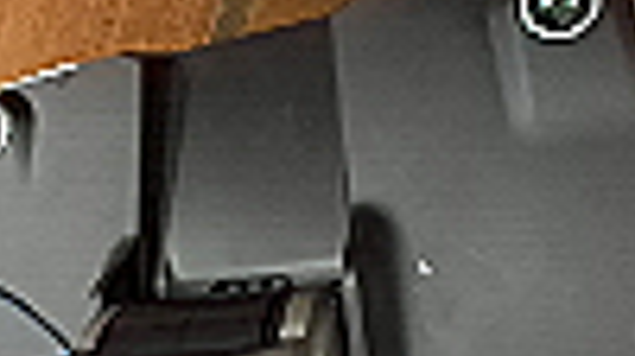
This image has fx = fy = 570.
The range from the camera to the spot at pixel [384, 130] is forty-three centimetres.
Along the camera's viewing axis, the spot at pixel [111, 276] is forty-nine centimetres out.
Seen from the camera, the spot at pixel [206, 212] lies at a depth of fifty-one centimetres.
